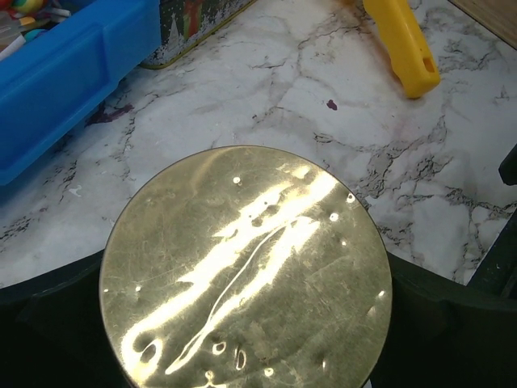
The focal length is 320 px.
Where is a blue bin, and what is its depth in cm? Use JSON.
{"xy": [60, 76], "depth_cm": 13.0}
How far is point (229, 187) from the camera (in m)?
0.094
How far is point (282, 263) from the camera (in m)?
0.085
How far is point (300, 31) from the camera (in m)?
0.258
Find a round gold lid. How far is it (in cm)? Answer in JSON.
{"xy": [246, 278], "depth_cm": 8.2}
